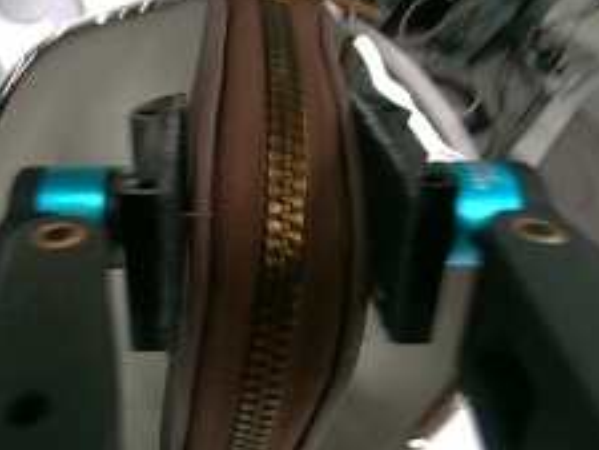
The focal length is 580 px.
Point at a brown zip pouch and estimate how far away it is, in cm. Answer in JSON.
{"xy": [275, 296], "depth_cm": 8.8}
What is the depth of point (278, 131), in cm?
9.5
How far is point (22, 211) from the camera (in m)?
0.085
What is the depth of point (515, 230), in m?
0.075
